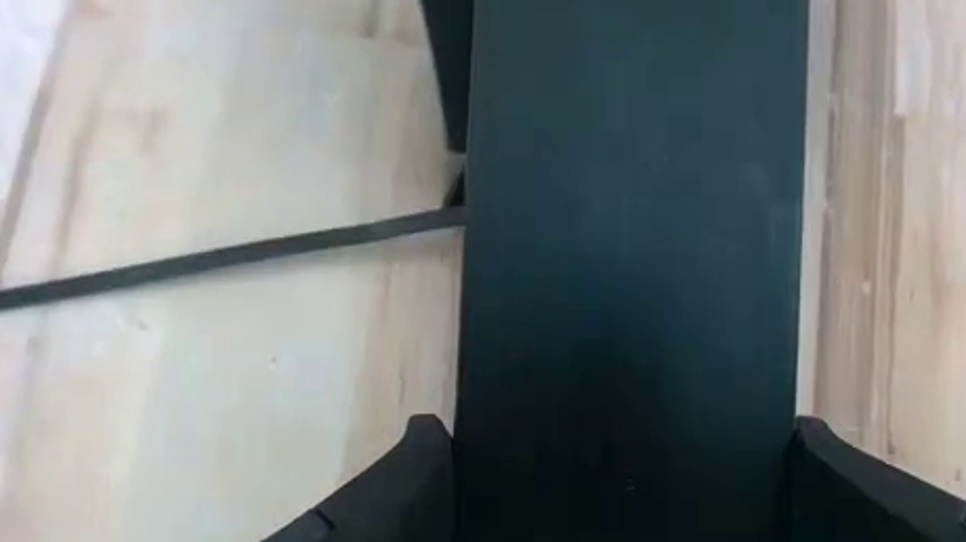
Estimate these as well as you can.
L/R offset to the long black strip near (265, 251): 8.3 centimetres left
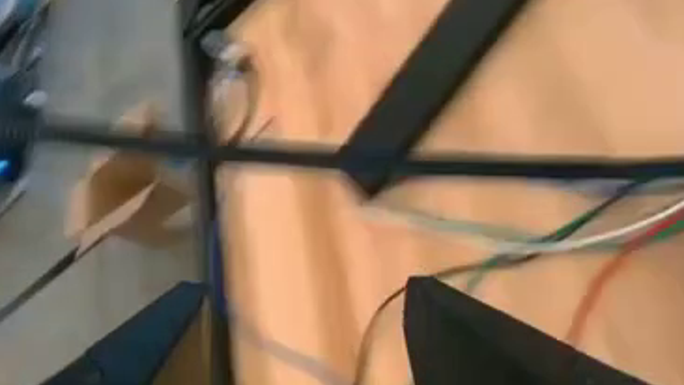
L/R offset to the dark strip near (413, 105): 9.6 centimetres right
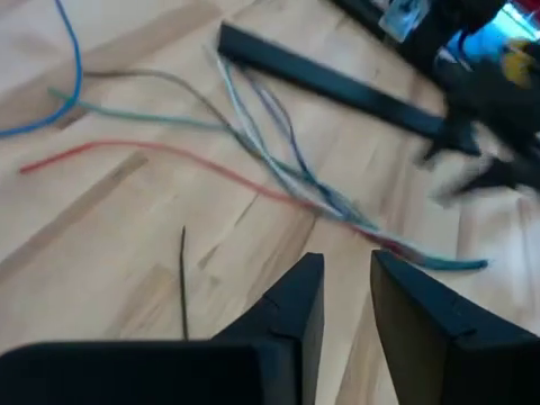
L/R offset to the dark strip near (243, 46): 9.4 centimetres left
